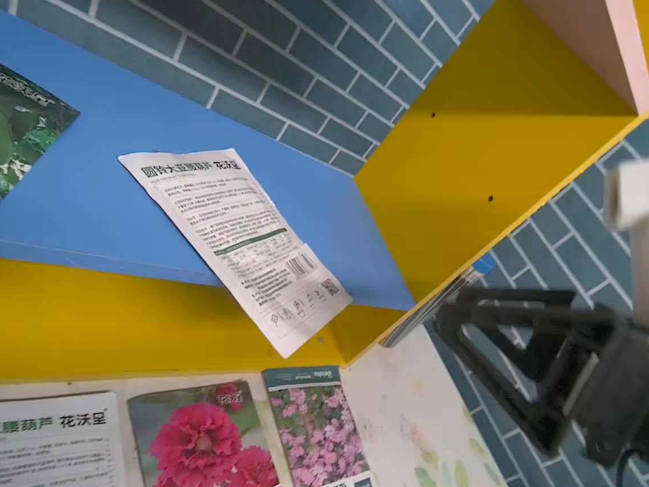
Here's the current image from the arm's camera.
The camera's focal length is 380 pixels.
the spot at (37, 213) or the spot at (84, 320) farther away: The spot at (84, 320).
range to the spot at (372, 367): 544 mm.
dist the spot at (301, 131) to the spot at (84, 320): 466 mm.
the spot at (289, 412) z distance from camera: 402 mm.
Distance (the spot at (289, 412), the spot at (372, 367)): 180 mm.
